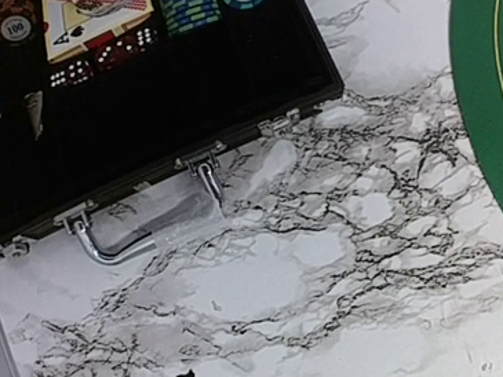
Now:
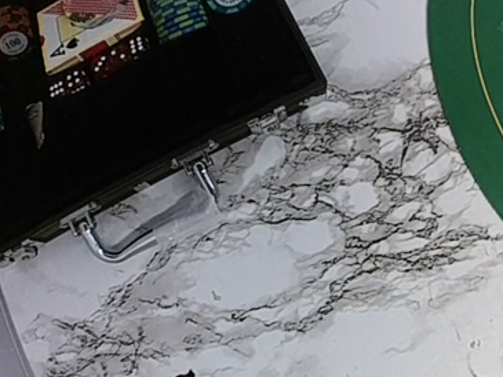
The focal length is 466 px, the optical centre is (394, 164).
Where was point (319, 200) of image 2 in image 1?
[329, 210]
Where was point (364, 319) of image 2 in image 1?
[372, 338]
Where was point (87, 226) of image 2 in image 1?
[82, 225]
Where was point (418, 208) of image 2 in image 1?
[433, 223]
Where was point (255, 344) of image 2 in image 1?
[255, 359]
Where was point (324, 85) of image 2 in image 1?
[341, 89]
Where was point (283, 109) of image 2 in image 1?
[296, 112]
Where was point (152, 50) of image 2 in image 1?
[160, 42]
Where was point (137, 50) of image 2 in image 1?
[144, 42]
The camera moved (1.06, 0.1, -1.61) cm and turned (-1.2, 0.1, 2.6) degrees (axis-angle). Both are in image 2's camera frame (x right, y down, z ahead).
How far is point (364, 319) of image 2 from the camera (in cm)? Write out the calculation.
Match in image 1: (372, 338)
Lens distortion: too large to triangulate
Estimated depth ~ 29.9 cm
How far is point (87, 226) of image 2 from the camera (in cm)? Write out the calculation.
Match in image 1: (82, 225)
Lens distortion: too large to triangulate
Estimated depth ~ 26.8 cm
